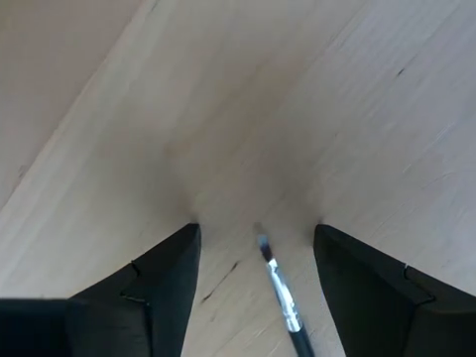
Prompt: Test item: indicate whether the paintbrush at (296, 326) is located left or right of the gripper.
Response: right

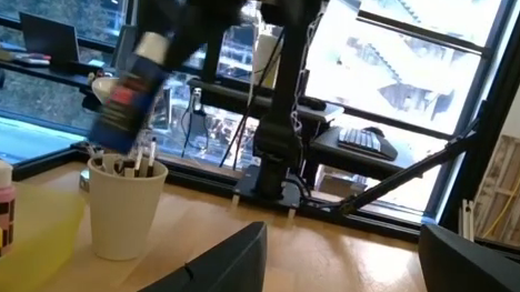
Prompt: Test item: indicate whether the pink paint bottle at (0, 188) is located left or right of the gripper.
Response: left

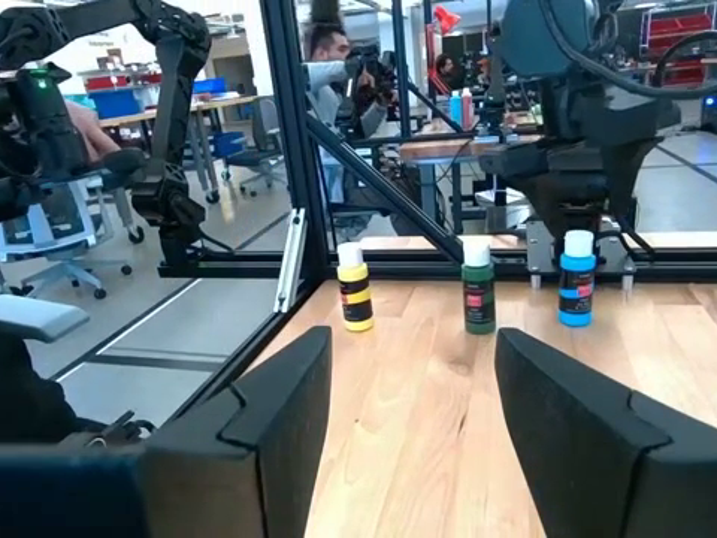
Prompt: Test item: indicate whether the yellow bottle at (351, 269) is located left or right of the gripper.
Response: left

